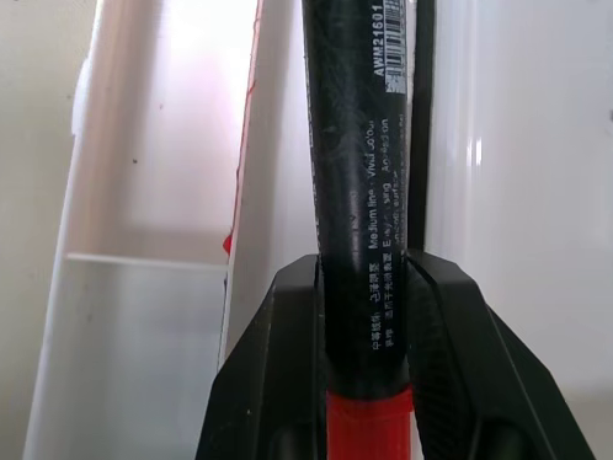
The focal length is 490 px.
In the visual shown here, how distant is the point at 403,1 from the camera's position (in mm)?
88

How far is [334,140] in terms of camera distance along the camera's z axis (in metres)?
0.087

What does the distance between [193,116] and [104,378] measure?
7.3 centimetres

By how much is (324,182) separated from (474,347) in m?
0.040

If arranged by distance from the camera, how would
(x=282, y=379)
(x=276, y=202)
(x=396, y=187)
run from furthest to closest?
(x=276, y=202)
(x=396, y=187)
(x=282, y=379)

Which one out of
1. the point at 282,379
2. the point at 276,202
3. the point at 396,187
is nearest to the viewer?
the point at 282,379

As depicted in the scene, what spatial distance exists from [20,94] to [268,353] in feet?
0.373

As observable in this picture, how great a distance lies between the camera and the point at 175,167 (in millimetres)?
132

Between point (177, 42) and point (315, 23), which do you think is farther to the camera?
point (177, 42)

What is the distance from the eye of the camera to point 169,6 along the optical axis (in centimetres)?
13.7

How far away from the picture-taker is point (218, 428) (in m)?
0.061

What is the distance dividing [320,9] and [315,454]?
0.072 meters

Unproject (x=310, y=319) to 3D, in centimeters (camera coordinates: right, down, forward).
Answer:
(0.1, 1.3, 7.4)

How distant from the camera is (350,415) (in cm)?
9.4

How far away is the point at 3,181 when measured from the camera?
0.133 meters

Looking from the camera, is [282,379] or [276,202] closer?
[282,379]

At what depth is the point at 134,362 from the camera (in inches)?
5.08

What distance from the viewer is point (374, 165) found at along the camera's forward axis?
87 millimetres

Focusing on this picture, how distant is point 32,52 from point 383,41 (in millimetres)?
105

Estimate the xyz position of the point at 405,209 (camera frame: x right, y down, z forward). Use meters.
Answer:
(0.019, -0.004, 0.093)

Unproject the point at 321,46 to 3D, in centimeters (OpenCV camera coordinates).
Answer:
(0.3, -3.3, 8.7)

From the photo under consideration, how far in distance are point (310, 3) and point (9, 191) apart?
98 mm
